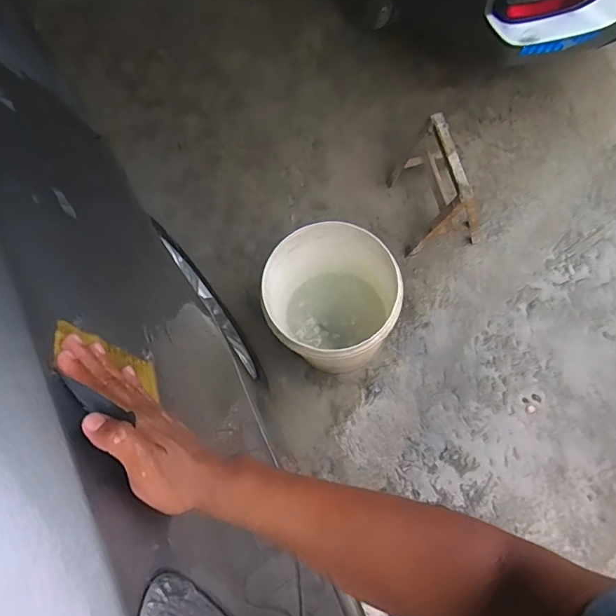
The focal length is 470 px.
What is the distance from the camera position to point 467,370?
134.5 cm

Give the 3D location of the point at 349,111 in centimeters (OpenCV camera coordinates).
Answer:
(13.1, -61.7, 146.9)

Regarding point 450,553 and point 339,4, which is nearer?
point 450,553

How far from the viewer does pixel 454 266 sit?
1406 mm

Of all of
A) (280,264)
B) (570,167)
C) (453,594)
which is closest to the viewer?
(453,594)

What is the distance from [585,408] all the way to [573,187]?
0.68 metres

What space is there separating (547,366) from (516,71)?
38.54 inches

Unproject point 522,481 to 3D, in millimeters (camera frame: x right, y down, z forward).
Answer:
(580, 470, 1243)

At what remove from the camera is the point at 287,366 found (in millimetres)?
1394

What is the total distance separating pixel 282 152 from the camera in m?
1.60

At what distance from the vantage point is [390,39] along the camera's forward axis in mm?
1553

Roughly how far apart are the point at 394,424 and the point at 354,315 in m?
0.33

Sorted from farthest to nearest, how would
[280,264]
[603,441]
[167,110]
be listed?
1. [167,110]
2. [603,441]
3. [280,264]

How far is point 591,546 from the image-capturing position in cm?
115.9

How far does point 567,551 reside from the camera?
1.16 metres

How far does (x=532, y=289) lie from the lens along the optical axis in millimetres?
1388

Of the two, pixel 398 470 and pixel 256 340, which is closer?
pixel 398 470

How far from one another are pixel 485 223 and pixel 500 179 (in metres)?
0.15

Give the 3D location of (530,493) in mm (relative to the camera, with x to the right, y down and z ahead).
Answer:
(595, 495, 1229)

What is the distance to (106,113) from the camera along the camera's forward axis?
65.13 inches

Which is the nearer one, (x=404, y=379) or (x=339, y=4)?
(x=404, y=379)

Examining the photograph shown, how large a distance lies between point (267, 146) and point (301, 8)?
1.839 ft

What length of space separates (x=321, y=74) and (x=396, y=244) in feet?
2.57
